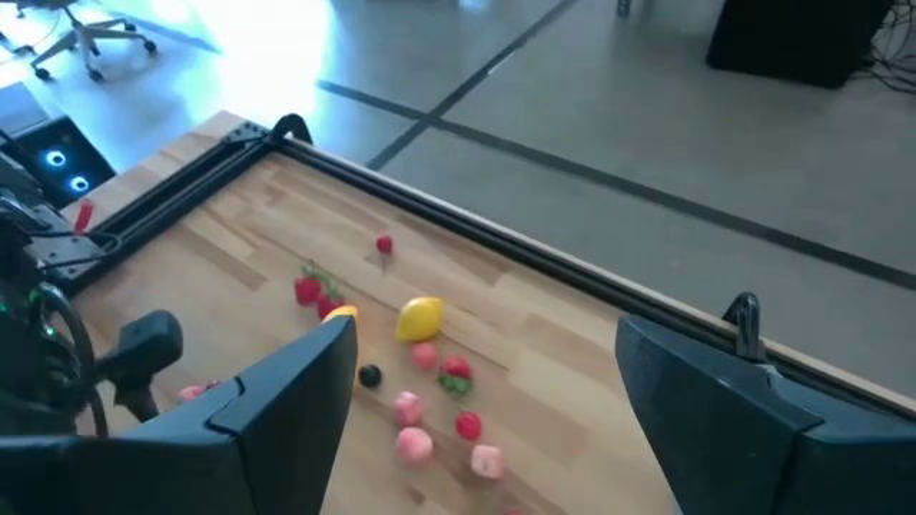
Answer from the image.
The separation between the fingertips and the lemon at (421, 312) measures 38.9 centimeters.
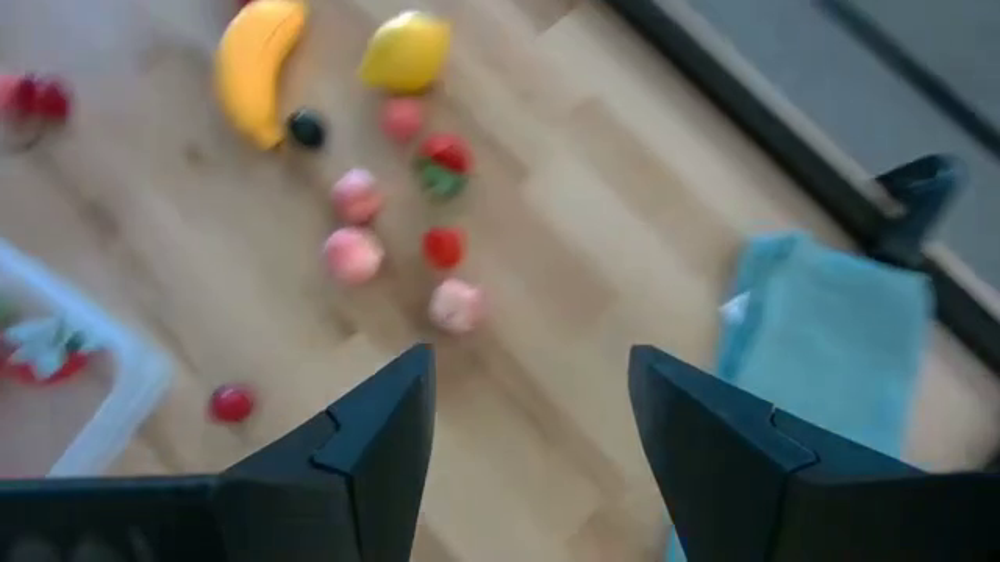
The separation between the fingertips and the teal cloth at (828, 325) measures 28.0 centimeters.
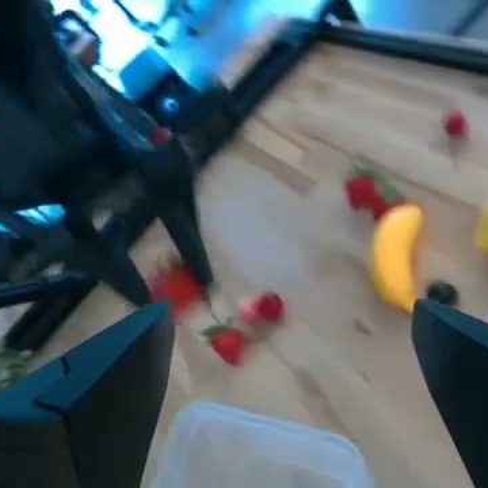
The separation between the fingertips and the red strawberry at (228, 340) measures 33.3 centimeters.
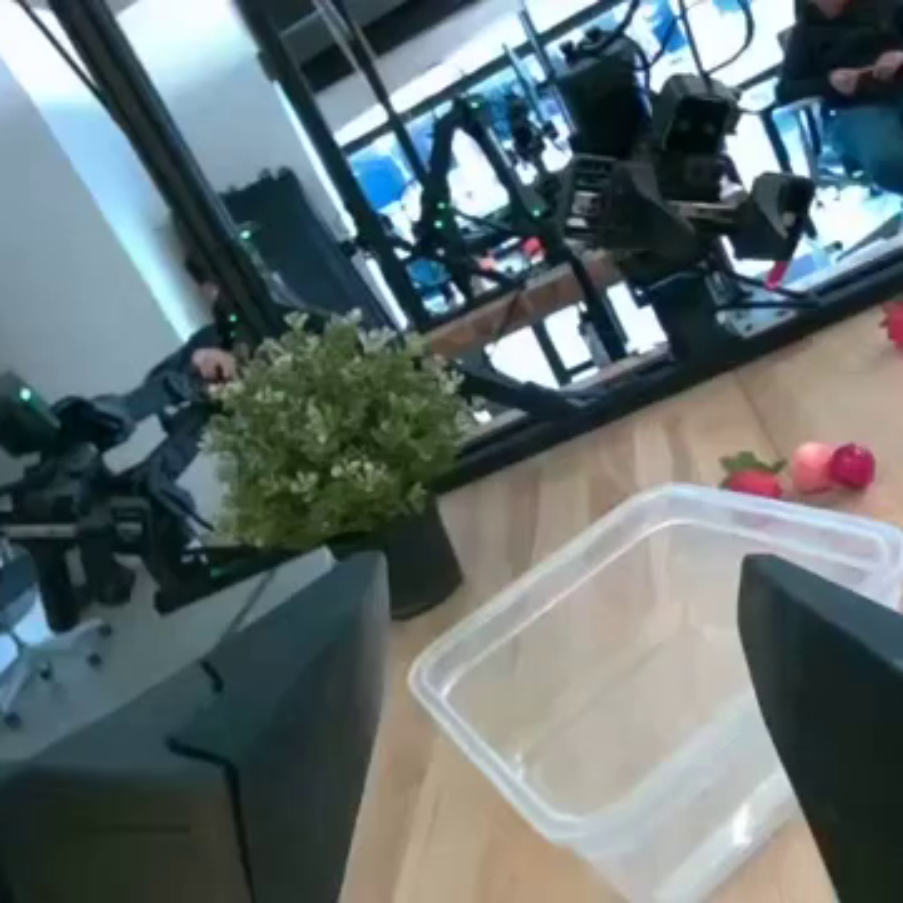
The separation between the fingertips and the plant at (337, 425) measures 41.2 centimeters.
